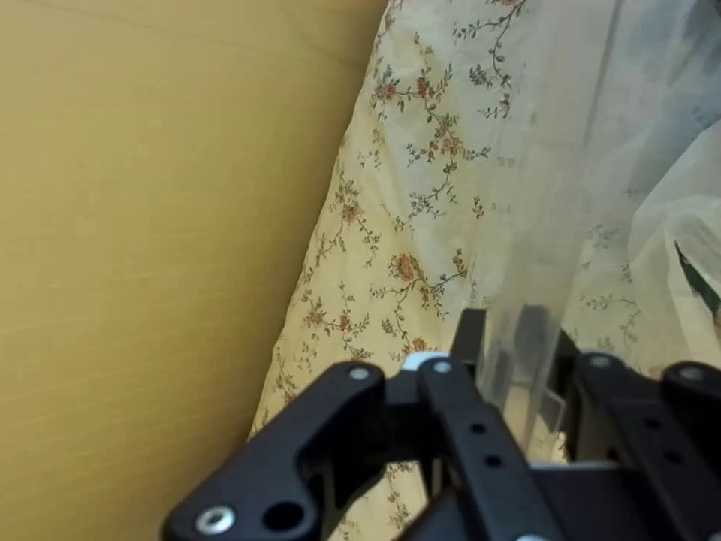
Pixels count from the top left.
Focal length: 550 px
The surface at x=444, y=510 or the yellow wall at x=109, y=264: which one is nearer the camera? the surface at x=444, y=510
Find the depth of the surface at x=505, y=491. about 0.079 m
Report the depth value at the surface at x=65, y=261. about 0.868 m
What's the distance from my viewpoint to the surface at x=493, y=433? about 0.094 m
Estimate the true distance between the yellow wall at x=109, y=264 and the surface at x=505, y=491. about 0.936 m
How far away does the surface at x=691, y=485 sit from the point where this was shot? about 0.078 m
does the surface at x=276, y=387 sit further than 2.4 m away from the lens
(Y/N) N
